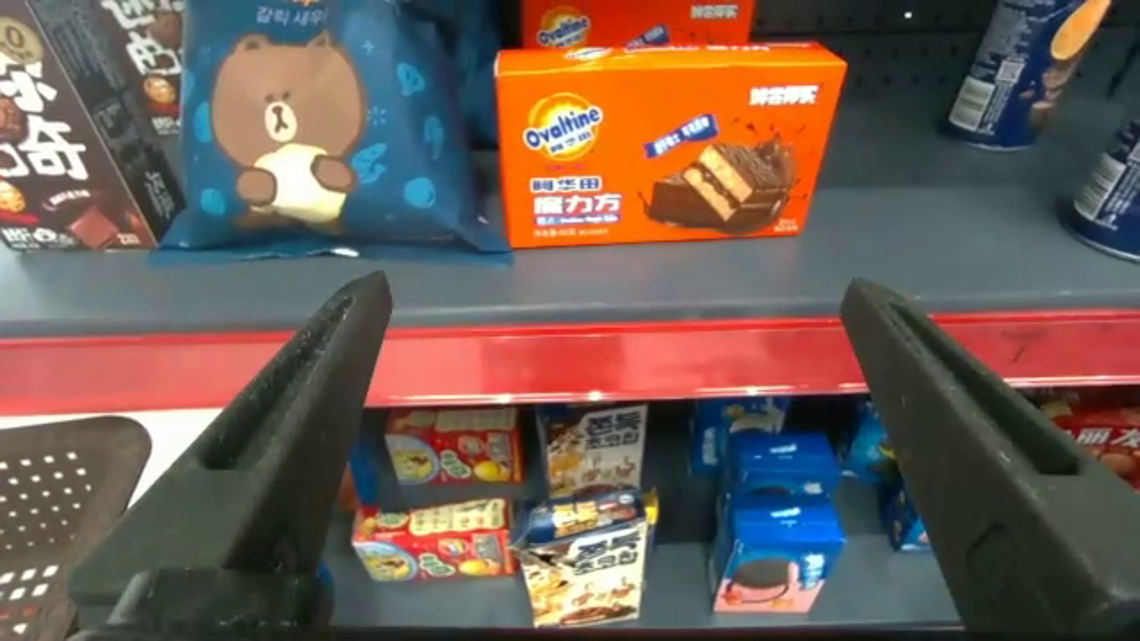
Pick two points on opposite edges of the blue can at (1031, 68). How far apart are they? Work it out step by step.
Actual size ≈ 6.4 cm
Opposite edges: (982, 42), (1064, 86)
Size in pixels = √((1064 − 982)² + (86 − 42)²) = 93 px
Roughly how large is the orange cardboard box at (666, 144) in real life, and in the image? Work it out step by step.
Actual size ≈ 17.1 cm
Opposite edges: (501, 149), (825, 140)
Size in pixels = √((825 − 501)² + (149 − 140)²) = 324 px
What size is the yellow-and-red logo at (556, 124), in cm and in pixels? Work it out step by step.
Actual size ≈ 3.4 cm
Opposite edges: (530, 117), (595, 136)
Size in pixels = √((595 − 530)² + (136 − 117)²) = 68 px
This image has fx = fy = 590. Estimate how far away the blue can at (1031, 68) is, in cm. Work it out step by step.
Distance = focal length × actual size ÷ size in pixels = 590 × 6.4 ÷ 93 = 40.6 cm
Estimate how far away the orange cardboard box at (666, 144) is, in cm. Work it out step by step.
Distance = focal length × actual size ÷ size in pixels = 590 × 17.1 ÷ 324 = 31.1 cm
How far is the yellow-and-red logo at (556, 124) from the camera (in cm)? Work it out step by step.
Distance = focal length × actual size ÷ size in pixels = 590 × 3.4 ÷ 68 = 29.5 cm
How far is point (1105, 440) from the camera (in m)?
0.62
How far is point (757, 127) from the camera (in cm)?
30.5
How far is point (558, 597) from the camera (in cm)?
52.9
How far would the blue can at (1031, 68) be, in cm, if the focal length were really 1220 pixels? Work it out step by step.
Distance = focal length × actual size ÷ size in pixels = 1220 × 6.4 ÷ 93 = 84.0 cm
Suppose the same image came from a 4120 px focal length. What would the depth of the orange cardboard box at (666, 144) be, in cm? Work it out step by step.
Distance = focal length × actual size ÷ size in pixels = 4120 × 17.1 ÷ 324 = 217.4 cm
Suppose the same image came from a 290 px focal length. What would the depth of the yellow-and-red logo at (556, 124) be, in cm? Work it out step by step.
Distance = focal length × actual size ÷ size in pixels = 290 × 3.4 ÷ 68 = 14.5 cm
